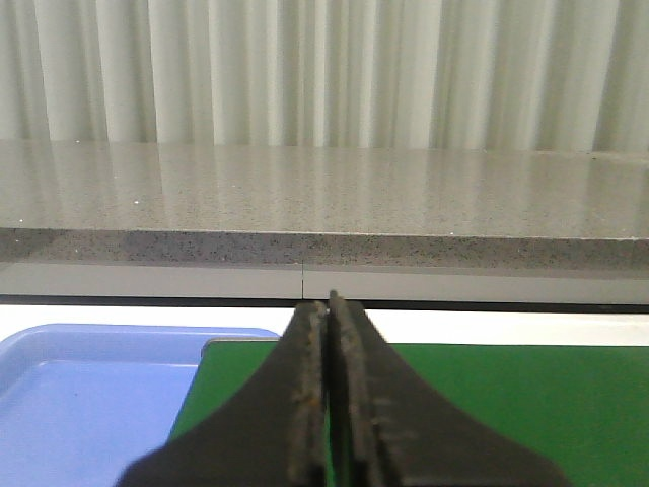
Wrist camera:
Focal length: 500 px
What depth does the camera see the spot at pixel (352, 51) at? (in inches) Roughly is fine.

41

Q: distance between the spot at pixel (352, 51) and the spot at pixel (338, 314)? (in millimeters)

989

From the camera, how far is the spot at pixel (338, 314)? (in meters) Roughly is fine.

0.11

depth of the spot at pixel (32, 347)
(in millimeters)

466

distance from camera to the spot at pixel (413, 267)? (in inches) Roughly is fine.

23

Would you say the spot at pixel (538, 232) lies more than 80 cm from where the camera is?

no

